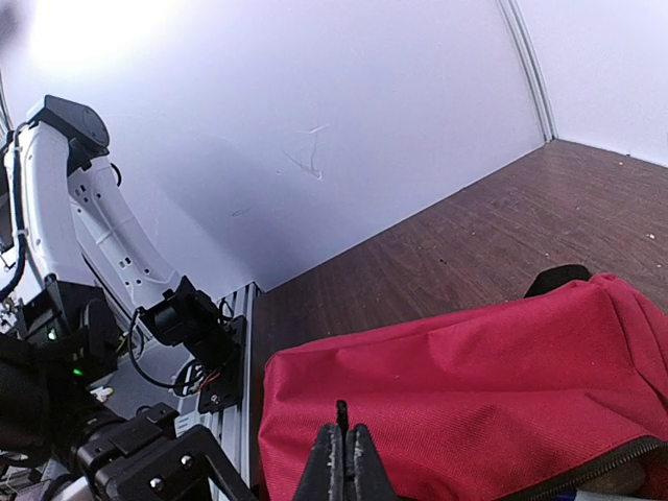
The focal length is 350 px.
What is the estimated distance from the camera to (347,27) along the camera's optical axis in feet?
1.78

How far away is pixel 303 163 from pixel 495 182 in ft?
1.16

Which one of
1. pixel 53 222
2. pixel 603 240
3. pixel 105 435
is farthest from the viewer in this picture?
pixel 603 240

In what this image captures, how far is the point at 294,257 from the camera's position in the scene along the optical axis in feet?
2.24

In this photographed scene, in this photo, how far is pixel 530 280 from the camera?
0.37 metres

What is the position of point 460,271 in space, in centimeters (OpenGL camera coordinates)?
(15.8, -3.0, -44.1)

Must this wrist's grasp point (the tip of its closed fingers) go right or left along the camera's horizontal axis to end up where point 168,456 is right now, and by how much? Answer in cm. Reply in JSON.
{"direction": "left", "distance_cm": 8.2}

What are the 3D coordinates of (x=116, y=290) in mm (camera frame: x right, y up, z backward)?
(-464, -88, -634)

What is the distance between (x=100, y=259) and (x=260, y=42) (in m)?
0.52

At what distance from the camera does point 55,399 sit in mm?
168

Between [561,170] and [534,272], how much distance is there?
0.27 metres

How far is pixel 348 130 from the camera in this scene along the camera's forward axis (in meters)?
0.61

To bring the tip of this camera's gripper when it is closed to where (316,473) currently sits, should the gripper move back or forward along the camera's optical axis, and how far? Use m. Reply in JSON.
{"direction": "back", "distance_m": 0.026}

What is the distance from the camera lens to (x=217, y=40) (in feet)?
1.67

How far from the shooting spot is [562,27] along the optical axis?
0.47 metres

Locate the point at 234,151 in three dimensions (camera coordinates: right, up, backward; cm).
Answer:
(-18.5, 17.0, -59.0)

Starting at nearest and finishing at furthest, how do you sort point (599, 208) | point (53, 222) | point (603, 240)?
1. point (53, 222)
2. point (603, 240)
3. point (599, 208)

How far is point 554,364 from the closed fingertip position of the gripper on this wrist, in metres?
0.18

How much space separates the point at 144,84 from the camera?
1.666 ft

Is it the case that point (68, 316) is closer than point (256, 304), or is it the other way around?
point (68, 316)

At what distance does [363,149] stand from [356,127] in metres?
0.04

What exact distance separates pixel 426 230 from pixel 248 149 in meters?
0.34

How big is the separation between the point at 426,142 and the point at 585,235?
1.180 feet

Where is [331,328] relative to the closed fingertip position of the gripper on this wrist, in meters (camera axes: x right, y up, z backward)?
(-0.012, -0.052, -0.375)

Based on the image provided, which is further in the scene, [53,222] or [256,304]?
[256,304]

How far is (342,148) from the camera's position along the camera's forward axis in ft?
2.05
